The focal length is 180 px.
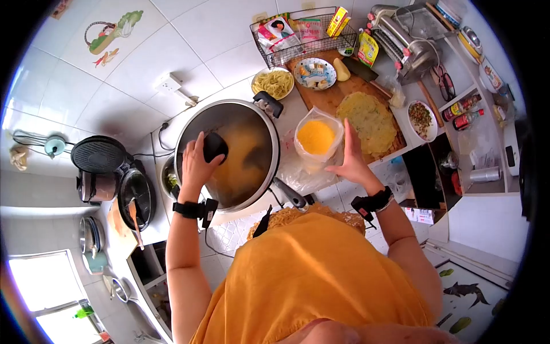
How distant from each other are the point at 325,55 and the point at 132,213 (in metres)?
1.261

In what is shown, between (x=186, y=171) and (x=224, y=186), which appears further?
(x=224, y=186)

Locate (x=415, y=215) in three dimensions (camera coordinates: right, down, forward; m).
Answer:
(1.204, 0.311, 0.996)

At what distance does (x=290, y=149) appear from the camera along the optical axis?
1.892 feet

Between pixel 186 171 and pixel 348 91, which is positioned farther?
pixel 348 91

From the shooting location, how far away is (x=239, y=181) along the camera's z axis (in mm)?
560

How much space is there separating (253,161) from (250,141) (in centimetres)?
7.7

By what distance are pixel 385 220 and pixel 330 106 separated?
50.0cm

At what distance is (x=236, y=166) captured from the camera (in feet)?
1.806

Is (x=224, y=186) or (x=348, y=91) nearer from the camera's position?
(x=224, y=186)

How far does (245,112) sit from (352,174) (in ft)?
1.570

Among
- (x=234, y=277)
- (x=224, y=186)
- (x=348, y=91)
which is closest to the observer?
(x=234, y=277)

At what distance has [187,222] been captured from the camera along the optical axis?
0.347 meters

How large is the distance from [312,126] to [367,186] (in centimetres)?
24.2

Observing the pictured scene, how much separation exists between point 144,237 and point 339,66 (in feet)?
4.296

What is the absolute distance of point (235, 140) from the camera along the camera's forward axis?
0.599 metres

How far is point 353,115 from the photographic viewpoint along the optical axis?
59.8 centimetres

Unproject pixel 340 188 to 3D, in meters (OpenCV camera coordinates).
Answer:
(0.597, 0.094, 1.298)

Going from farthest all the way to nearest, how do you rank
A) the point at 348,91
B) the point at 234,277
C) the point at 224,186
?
the point at 348,91 → the point at 224,186 → the point at 234,277

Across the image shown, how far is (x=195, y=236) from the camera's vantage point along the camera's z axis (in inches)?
14.24

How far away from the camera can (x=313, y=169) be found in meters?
0.601

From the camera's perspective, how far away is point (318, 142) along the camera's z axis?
503 mm

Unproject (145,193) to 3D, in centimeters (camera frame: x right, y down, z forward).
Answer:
(-62.0, 8.7, 75.8)
